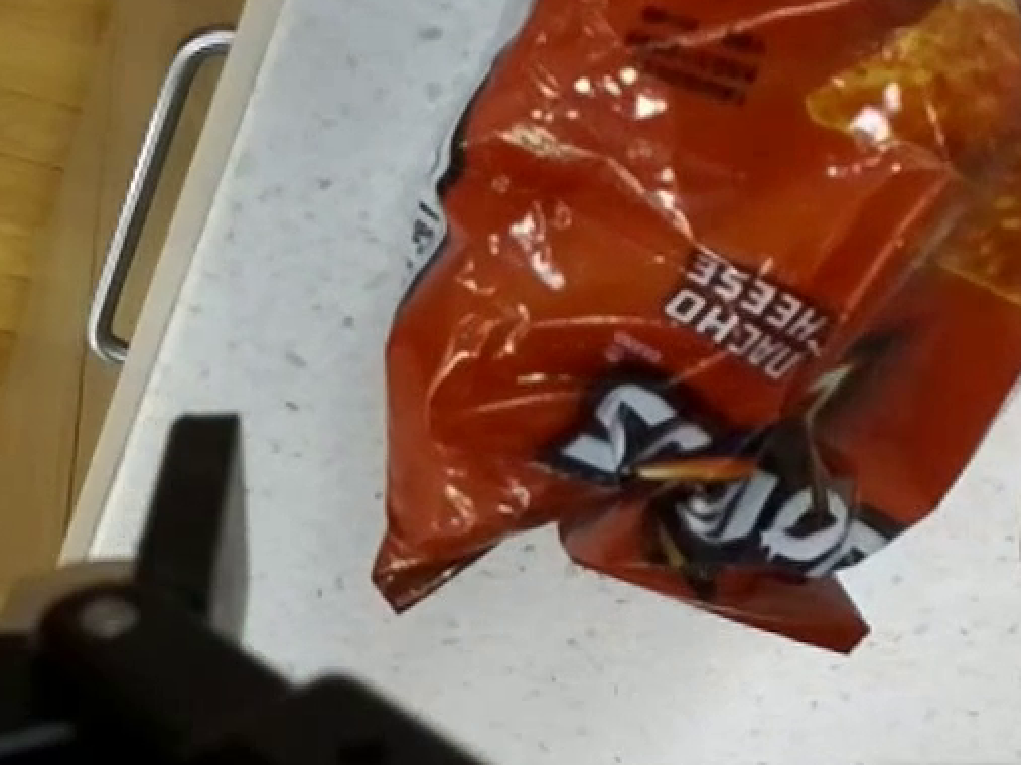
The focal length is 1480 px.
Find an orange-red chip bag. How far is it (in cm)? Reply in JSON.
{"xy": [846, 113], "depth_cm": 17.2}
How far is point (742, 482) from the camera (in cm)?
19.5
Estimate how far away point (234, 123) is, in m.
0.232
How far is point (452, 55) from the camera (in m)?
0.228
